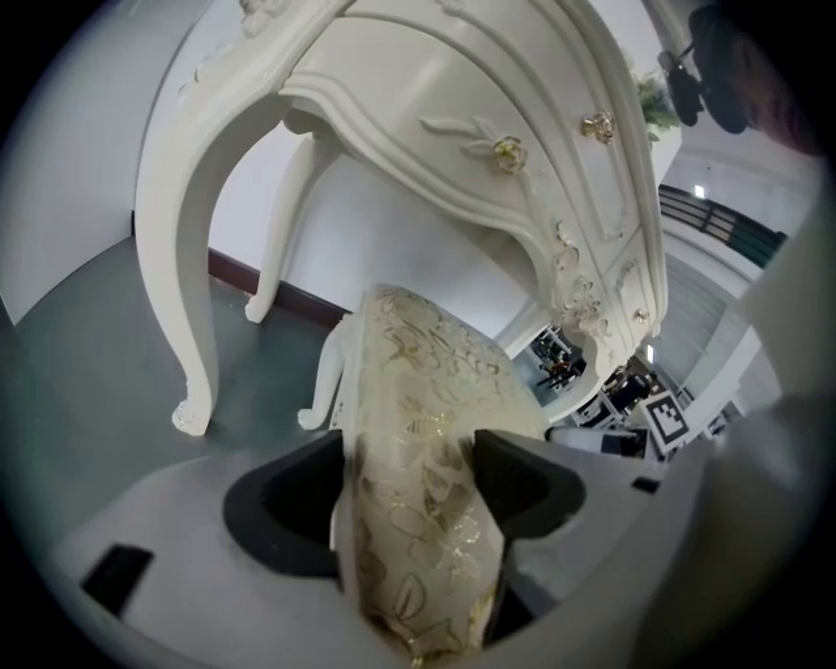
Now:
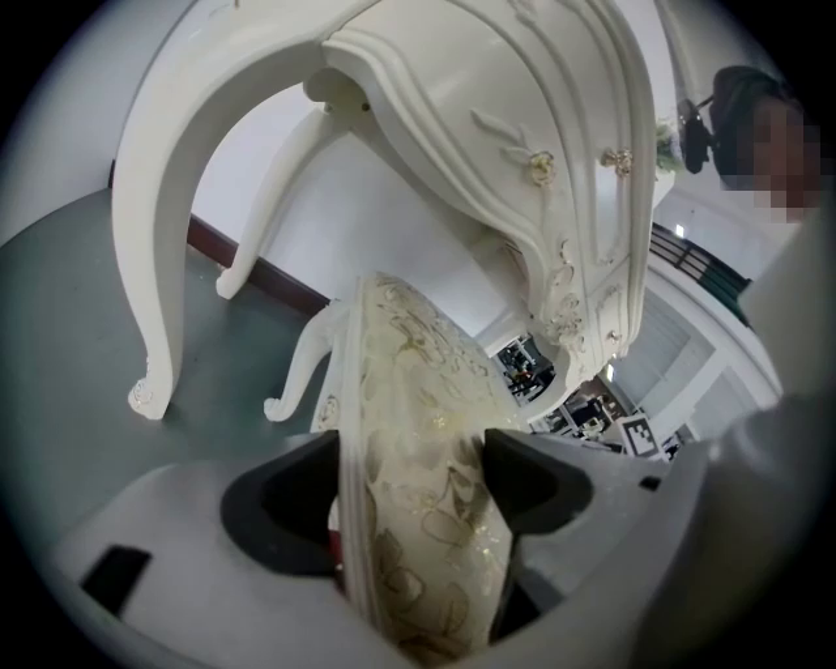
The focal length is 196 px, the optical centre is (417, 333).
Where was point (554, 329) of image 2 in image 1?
[571, 316]
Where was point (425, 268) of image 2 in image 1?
[439, 270]
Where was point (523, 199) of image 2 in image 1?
[498, 189]
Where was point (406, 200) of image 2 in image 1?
[411, 207]
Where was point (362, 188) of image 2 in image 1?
[366, 203]
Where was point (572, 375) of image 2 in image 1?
[602, 362]
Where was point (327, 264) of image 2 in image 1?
[345, 279]
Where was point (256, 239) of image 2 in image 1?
[276, 265]
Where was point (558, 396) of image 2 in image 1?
[591, 385]
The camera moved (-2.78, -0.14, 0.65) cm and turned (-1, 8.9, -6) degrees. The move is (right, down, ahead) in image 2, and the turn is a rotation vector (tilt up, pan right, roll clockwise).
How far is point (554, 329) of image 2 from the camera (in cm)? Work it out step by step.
In image 1: (571, 316)
Lens distortion: too large to triangulate
Estimated depth ≈ 27.3 cm
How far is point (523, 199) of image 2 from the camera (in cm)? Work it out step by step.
In image 1: (498, 189)
Lens distortion: too large to triangulate
Estimated depth ≈ 12.0 cm
